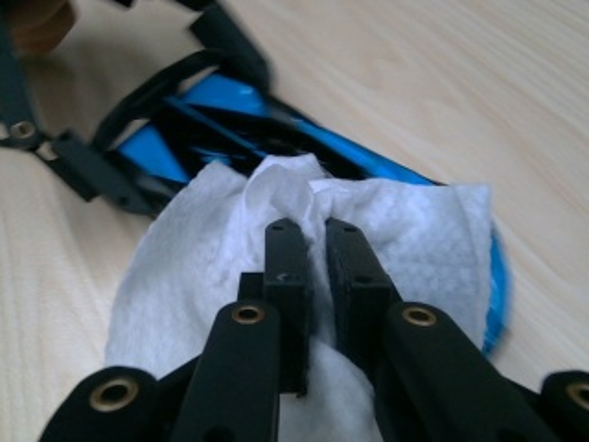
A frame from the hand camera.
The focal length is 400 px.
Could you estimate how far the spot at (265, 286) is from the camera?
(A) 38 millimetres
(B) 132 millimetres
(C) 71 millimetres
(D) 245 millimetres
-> (C) 71 millimetres
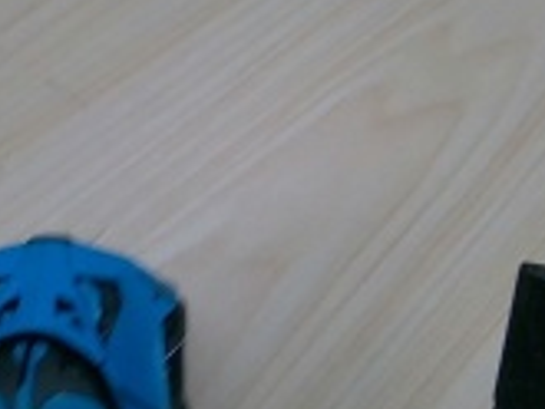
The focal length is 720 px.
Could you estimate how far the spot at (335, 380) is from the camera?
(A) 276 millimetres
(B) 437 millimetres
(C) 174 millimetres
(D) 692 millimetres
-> (C) 174 millimetres
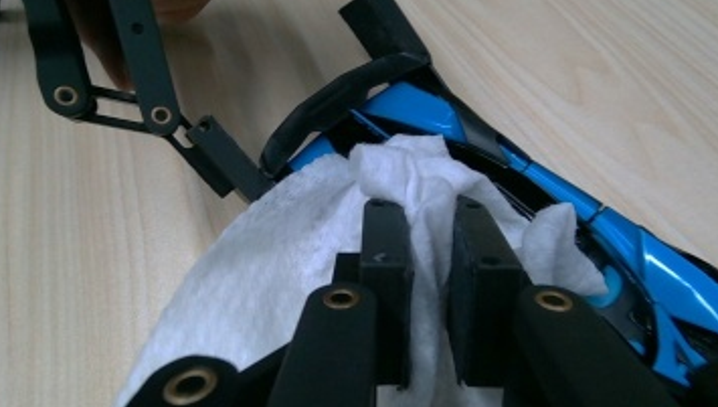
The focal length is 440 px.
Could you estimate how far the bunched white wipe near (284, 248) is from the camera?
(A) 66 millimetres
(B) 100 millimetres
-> (B) 100 millimetres
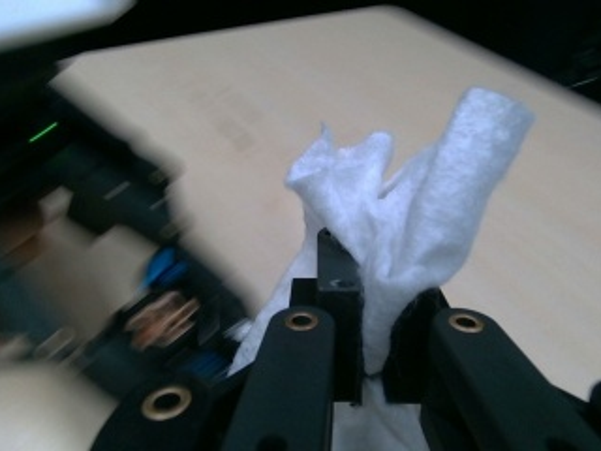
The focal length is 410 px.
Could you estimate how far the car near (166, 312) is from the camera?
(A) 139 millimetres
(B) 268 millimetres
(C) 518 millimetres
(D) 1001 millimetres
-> (A) 139 millimetres
